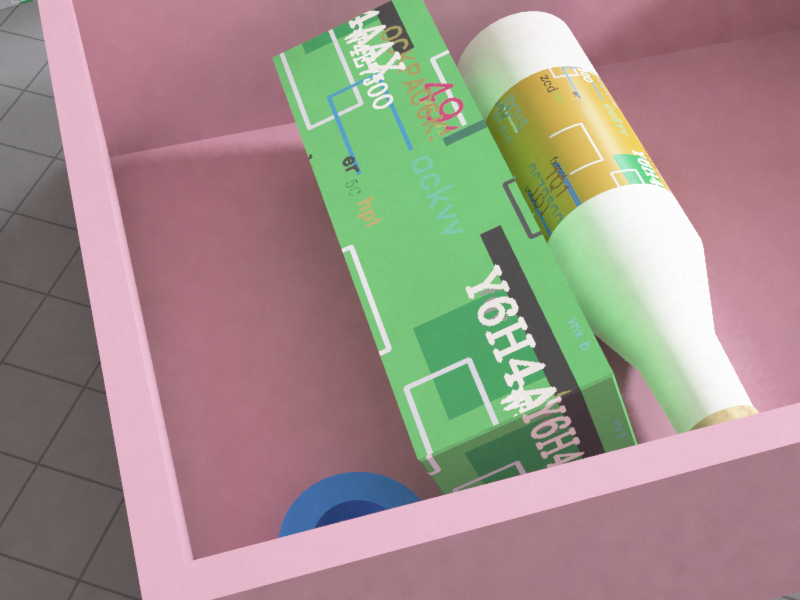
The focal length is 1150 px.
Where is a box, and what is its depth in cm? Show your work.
Position in the image: (447, 257)
Endpoints: (353, 280), (532, 215)
Span in the image = √((532 − 353)² + (280 − 215)²) = 190 px
True span ≈ 6.7 cm
Distance = focal length × true span ÷ span in the image = 1150 × 6.7 ÷ 190 = 40.6 cm
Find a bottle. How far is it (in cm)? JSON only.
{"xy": [604, 213], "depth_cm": 45.0}
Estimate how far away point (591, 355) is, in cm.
36.3
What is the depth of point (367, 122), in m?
0.45
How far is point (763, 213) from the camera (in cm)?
53.1
